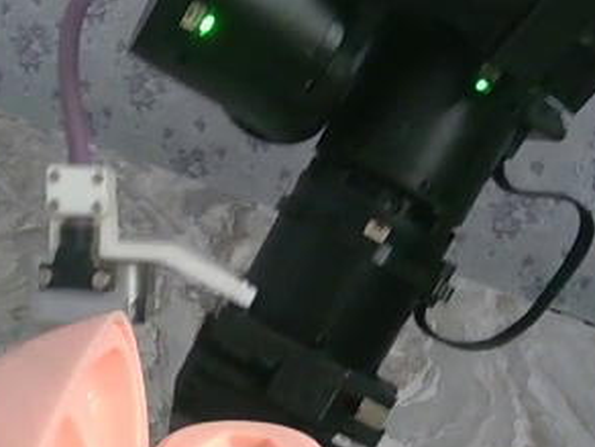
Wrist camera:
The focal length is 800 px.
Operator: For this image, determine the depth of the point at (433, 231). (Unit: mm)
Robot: Estimated at 265 millimetres.
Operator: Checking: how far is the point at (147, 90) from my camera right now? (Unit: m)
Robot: Approximately 0.747 metres.
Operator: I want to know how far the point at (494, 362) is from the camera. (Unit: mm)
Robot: 584 millimetres from the camera.
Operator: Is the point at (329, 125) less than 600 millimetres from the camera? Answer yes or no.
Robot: Yes
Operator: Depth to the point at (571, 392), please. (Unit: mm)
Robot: About 580 millimetres from the camera.
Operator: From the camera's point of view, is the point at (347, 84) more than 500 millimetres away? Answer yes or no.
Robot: No
